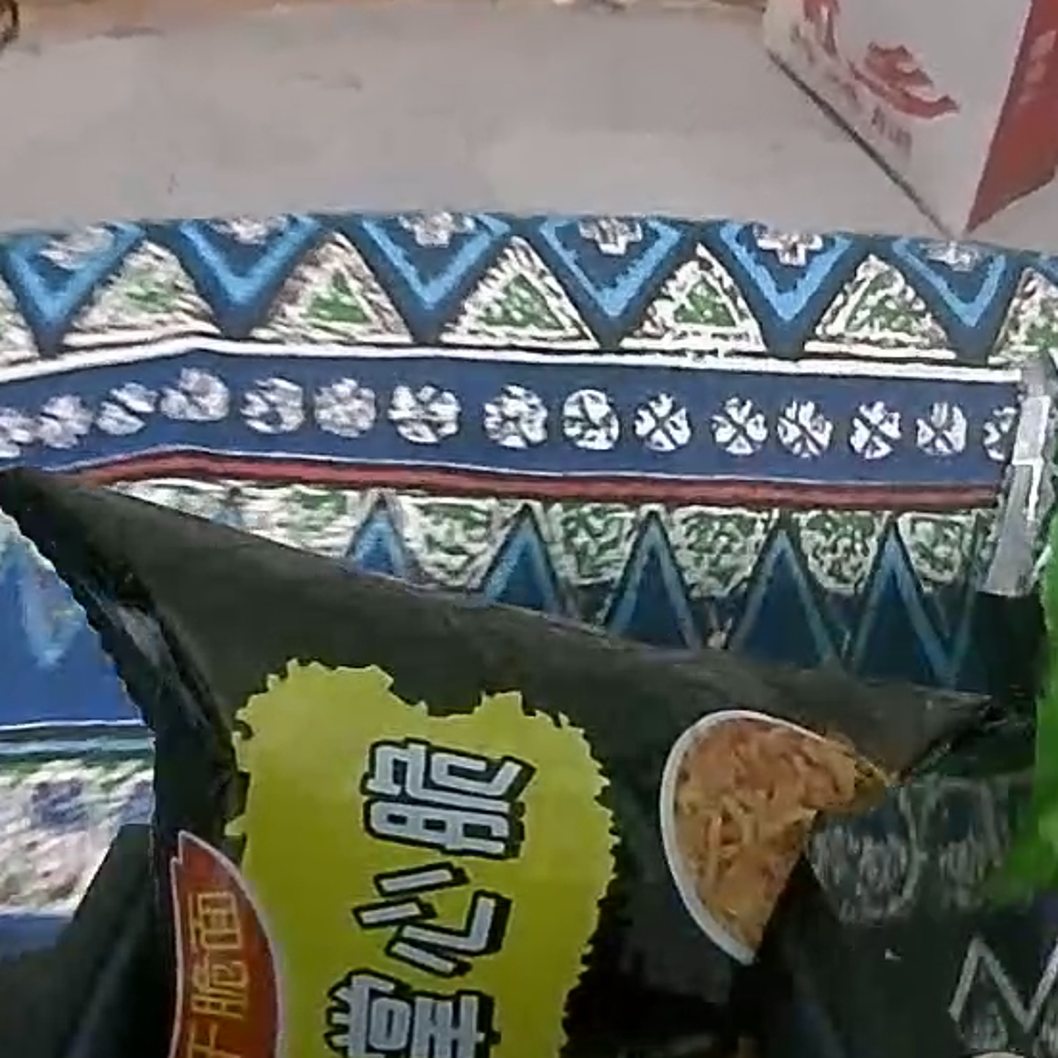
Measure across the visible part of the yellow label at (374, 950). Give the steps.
Physical size ≈ 2.5 cm
Endpoints: (264, 941), (580, 969)
Apparent size = √((580 - 264)² + (969 - 941)²) = 317 px
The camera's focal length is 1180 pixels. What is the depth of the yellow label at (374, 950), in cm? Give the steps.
Depth = focal length × physical size / apparent size = 1180 × 2.5 / 317 = 9.3 cm
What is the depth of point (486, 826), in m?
0.090
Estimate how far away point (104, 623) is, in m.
0.102
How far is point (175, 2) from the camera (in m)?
0.783
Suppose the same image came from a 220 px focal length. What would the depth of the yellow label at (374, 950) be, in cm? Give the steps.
Depth = focal length × physical size / apparent size = 220 × 2.5 / 317 = 1.7 cm
